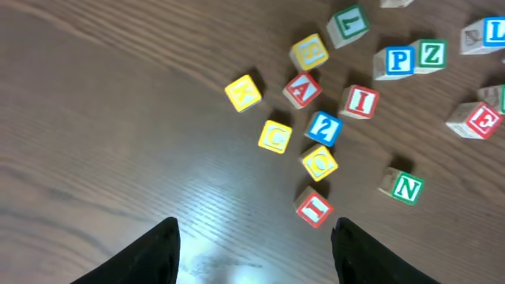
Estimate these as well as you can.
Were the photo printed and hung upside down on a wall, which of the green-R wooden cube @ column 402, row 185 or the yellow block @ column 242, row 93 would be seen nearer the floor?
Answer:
the yellow block
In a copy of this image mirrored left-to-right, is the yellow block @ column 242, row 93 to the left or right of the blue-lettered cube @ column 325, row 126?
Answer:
right
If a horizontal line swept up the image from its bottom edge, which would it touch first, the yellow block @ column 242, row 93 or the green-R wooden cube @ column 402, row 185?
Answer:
the green-R wooden cube
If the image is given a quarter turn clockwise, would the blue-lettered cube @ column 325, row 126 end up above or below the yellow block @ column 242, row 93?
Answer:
below
